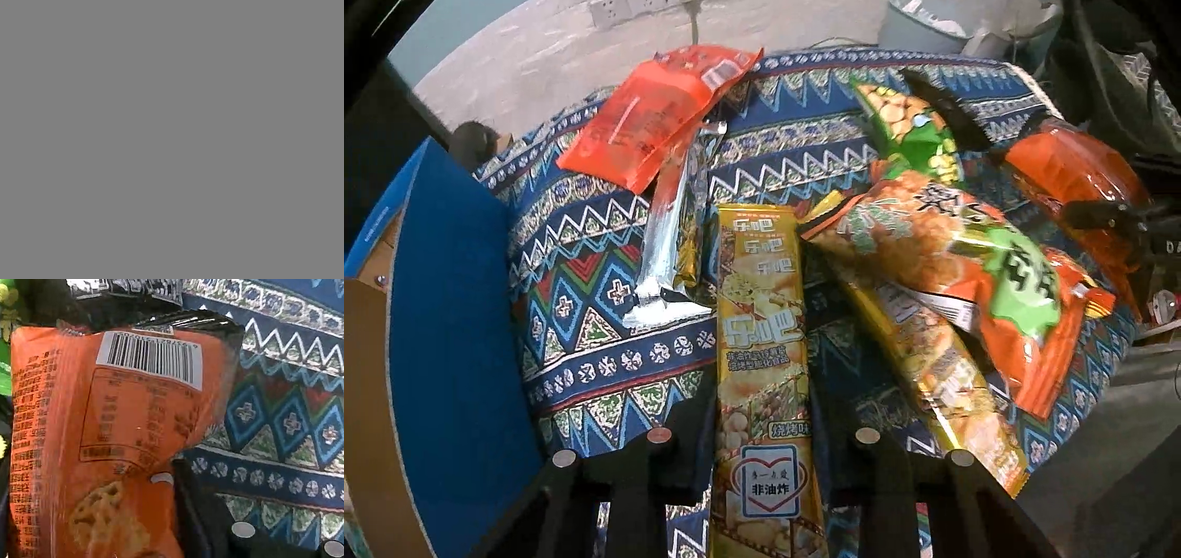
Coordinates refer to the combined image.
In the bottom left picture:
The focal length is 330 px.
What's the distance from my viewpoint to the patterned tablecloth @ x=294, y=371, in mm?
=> 227 mm
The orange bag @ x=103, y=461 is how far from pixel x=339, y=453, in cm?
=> 19.6 cm
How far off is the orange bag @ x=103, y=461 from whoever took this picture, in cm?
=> 8.8 cm
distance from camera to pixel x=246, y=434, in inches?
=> 8.6 in
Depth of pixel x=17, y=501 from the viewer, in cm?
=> 8.3 cm
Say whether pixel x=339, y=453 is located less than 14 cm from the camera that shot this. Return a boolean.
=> false
